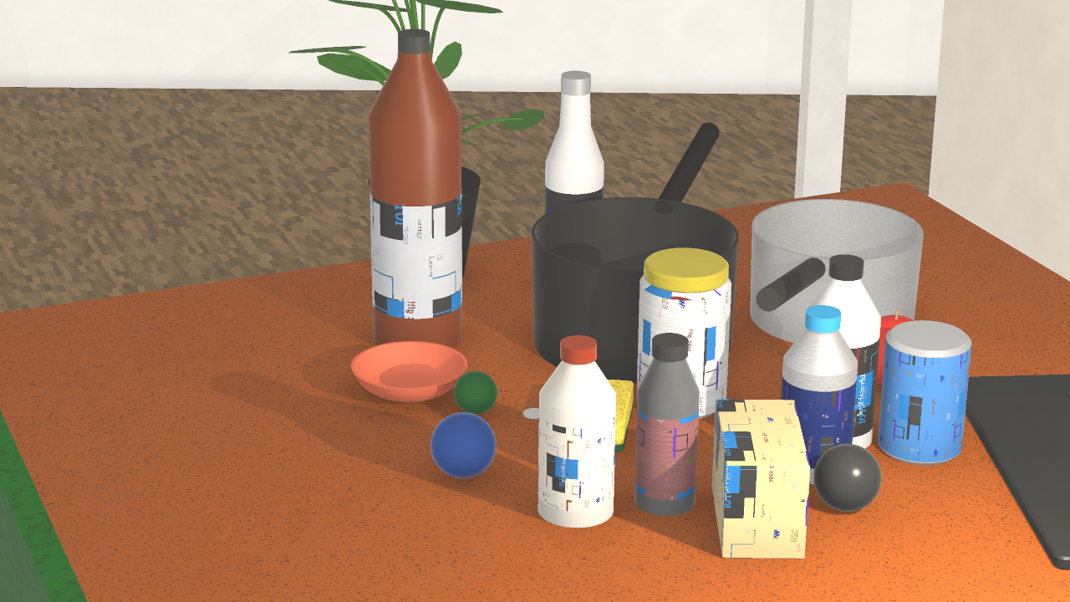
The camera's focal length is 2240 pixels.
Q1. how far away is the ball at pixel 476,392 from the box at pixel 760,479
Measure in m. Roughly is fine.
A1. 0.3 m

Q2. More than 1 m between the camera and the bottle at pixel 577,439?
A2. Yes

Q3. From where this photo was taken, how far away is the ball at pixel 476,392? Measure in m. Roughly is fine.
A3. 2.0 m

Q4. What's the distance from my viewpoint to the spot at 466,388? Measure in m. Roughly is fine.
A4. 2.0 m

Q5. What's the depth of the box at pixel 760,479 in this frame? Measure in m. Roughly is fine.
A5. 1.8 m

Q6. Give me the range from the camera to the spot at 779,308. Measure in m. Roughly is fine.
A6. 2.2 m

